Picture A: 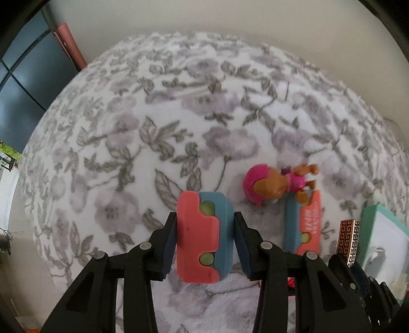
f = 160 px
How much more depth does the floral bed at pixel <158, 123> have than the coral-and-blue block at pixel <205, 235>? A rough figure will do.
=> 10 centimeters
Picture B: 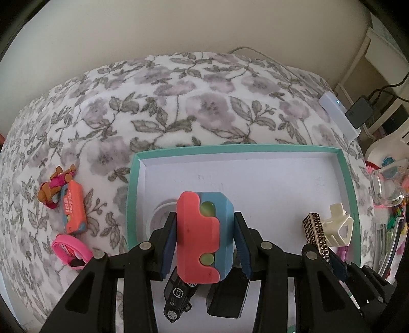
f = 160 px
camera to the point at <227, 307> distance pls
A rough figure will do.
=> 10 centimeters
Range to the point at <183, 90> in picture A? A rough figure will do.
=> 23 centimeters
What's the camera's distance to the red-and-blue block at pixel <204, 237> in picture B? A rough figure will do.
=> 10 centimeters
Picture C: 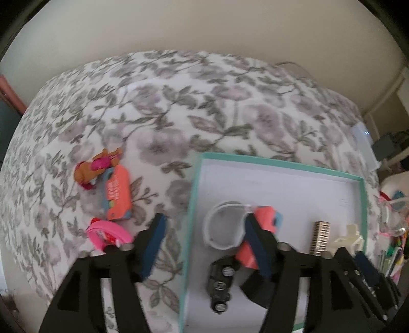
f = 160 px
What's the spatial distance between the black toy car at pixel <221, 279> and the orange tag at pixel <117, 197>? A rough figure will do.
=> 15 centimeters
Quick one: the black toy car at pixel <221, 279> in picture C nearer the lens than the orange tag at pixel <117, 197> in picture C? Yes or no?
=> yes
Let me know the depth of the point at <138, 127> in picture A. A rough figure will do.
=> 21 centimeters
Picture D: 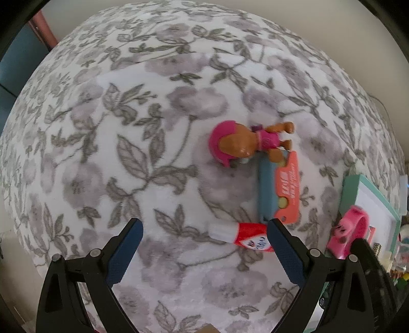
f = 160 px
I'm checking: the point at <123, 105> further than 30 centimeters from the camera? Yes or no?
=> no
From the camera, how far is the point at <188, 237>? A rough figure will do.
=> 14 centimeters
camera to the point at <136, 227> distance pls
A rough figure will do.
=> 10 centimeters
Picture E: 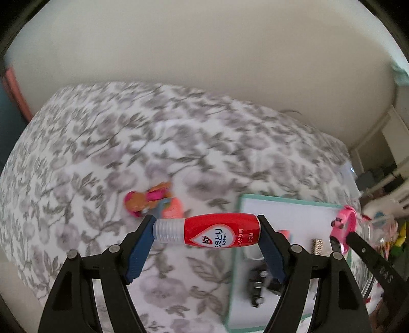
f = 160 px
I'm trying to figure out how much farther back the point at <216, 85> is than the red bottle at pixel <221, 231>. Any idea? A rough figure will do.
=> 33 centimeters
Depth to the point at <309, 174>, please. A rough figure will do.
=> 32 centimeters
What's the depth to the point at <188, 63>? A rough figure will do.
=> 38 centimeters
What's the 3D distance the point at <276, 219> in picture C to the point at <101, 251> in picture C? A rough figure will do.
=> 24 centimeters
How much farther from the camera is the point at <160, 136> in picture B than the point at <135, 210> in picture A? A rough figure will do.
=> 3 centimeters
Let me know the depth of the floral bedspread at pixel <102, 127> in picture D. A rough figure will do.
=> 15 centimeters
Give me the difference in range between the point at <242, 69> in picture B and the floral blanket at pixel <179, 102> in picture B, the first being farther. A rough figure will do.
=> 4 centimeters
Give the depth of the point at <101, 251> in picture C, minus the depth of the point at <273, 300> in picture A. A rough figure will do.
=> 13 centimeters
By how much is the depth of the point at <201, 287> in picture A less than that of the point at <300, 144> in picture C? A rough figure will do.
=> 9 centimeters
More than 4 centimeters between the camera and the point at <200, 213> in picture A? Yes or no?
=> yes
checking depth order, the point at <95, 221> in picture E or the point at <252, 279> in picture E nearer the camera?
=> the point at <252, 279> in picture E
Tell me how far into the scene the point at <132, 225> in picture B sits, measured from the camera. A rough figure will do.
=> 14 centimeters
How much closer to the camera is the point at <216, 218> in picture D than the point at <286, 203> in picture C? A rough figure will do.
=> 4 centimeters
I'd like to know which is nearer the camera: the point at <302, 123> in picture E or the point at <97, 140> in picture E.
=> the point at <97, 140> in picture E
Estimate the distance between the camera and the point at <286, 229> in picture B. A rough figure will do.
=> 16 centimeters
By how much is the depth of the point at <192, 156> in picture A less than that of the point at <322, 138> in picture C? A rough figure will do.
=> 4 centimeters
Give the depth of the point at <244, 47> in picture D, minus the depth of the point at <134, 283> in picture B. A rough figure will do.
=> 13 centimeters
